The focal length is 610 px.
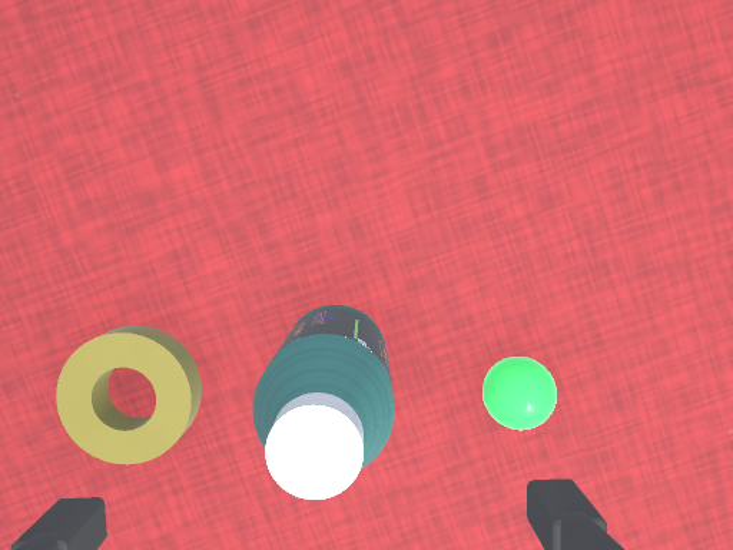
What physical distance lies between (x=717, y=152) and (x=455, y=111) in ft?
0.440

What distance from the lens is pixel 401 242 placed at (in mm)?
310

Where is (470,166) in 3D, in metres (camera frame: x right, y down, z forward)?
(0.052, -0.055, 0.306)

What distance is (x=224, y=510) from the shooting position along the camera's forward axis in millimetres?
324

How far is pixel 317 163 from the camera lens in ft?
1.005

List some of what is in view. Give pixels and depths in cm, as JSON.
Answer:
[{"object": "bottle", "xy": [325, 403], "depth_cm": 18.7}, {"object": "ball", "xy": [518, 393], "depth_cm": 28.2}]

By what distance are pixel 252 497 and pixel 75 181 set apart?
18.8cm

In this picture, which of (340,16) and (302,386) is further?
(340,16)

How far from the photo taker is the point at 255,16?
299 millimetres

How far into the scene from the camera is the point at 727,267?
12.26 inches

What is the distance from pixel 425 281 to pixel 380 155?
2.68 inches

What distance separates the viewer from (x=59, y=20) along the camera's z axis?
0.982 feet

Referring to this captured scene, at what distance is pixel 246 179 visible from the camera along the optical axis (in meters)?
0.307

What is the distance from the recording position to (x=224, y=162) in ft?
1.004

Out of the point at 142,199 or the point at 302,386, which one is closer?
the point at 302,386

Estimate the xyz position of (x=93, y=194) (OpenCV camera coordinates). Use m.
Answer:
(-0.138, -0.041, 0.308)

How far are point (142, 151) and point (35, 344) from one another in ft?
0.378
